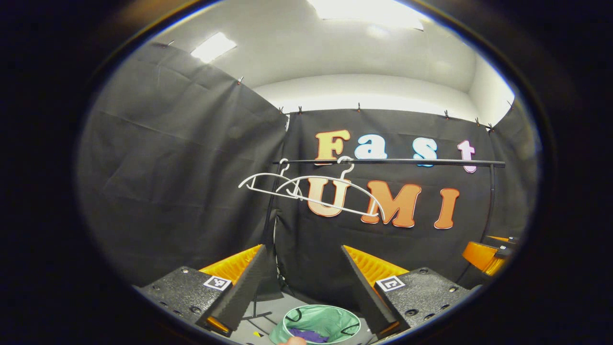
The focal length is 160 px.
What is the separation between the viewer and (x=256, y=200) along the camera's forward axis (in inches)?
40.19

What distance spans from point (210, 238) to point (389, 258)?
1050 mm

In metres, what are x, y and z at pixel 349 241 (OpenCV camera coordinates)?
(0.273, 0.470, 0.845)

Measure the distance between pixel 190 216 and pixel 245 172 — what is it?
0.488 metres

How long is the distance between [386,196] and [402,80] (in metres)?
2.104

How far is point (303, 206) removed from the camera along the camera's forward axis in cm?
107.3

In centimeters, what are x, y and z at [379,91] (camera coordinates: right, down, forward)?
(103.2, -133.0, 166.7)

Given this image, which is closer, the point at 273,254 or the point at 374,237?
the point at 374,237

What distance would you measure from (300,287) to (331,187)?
2.999 ft

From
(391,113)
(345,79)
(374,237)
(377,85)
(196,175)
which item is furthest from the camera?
(345,79)

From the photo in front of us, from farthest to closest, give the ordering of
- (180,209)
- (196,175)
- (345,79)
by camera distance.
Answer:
(345,79)
(196,175)
(180,209)

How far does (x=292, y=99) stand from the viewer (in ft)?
7.362

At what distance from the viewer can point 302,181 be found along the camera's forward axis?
1.125 metres

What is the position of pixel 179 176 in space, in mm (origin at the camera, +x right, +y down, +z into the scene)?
(-635, 10, 574)

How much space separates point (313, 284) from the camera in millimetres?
833

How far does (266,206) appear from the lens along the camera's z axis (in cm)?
109.2

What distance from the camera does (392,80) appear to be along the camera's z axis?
159.0cm

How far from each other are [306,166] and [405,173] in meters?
0.691

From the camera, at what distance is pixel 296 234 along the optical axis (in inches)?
40.81

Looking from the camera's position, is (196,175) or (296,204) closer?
(196,175)

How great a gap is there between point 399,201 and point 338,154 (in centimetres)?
54.1

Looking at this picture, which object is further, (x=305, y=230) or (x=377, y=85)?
(x=377, y=85)

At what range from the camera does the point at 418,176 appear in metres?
0.742
